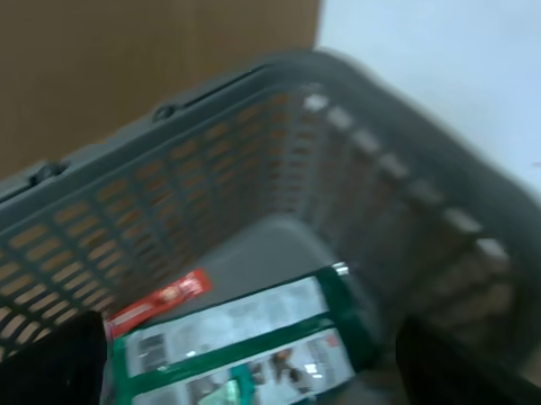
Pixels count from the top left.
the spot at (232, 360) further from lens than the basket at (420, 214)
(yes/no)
Yes
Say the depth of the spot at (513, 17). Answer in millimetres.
361 millimetres or so.
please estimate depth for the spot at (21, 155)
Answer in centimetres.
Close to 37.4 centimetres.
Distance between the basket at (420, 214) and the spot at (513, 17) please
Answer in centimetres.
~21.5 centimetres
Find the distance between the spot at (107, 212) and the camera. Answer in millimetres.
Roughly 322 millimetres.
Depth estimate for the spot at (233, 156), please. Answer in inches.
15.3 inches.
